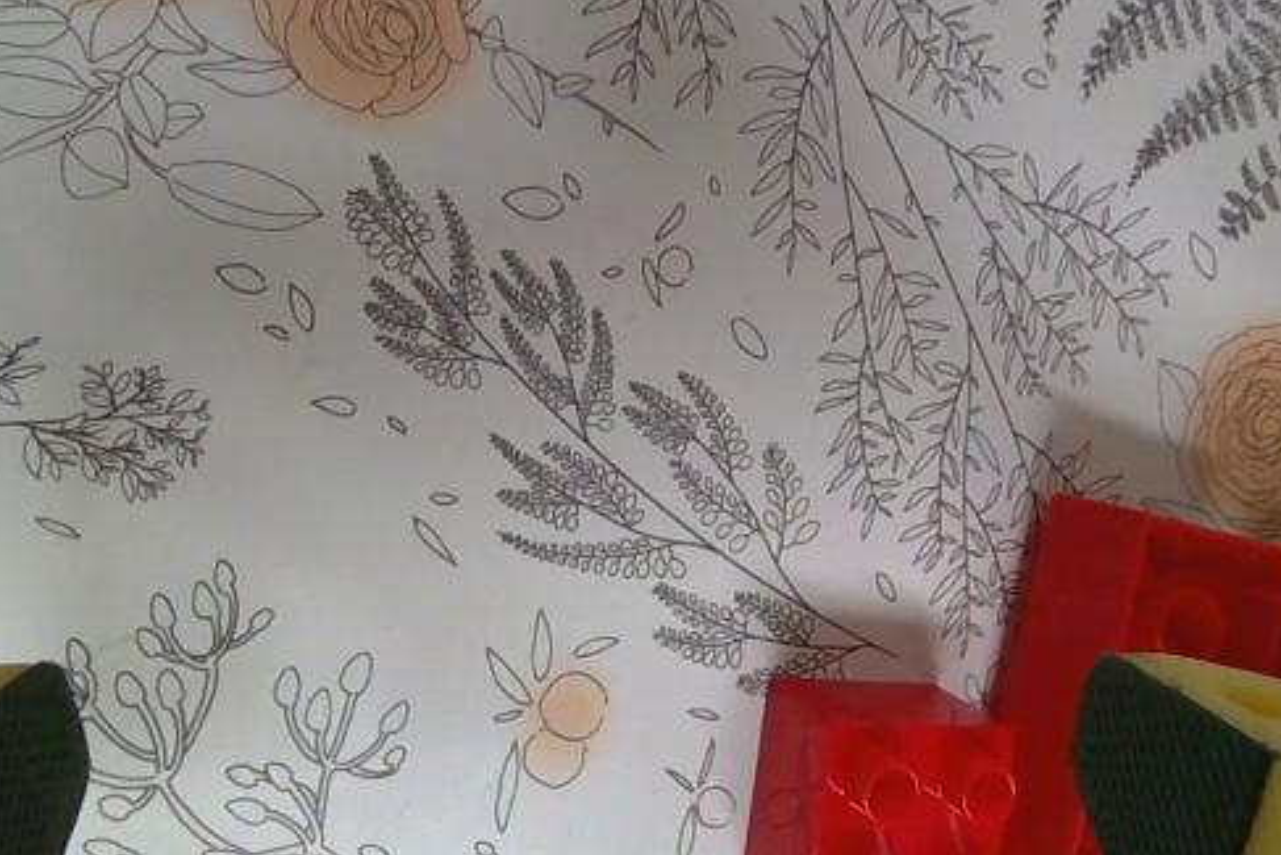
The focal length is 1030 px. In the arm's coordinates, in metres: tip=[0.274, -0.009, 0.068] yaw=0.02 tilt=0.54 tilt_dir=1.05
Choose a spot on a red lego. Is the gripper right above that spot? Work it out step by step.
Red lego: at (882, 798)
Going straight down, the gripper lands at: (457, 575)
Error right in the image ~ 0.056 m
Error up in the image ~ -0.032 m
Image right, in the arm's axes = (cos(yaw), sin(yaw)) = (cos(0.02), sin(0.02)) = (1.000, 0.020)
Image up, in the arm's axes = (-sin(yaw), cos(yaw)) = (-0.020, 1.000)
Move = error right * image right + error up * image up = 0.056 * (1.000, 0.020) + (-0.032) * (-0.020, 1.000) = (0.057, -0.031) m
Goal = tip + move = (0.274, -0.009) + (0.057, -0.031) = (0.331, -0.040) m
Length of the move = sqrt(0.057**2 + (-0.031)**2) = 0.065 m
Lined up (within 0.02 m)? 0.065 >= 0.02, so no
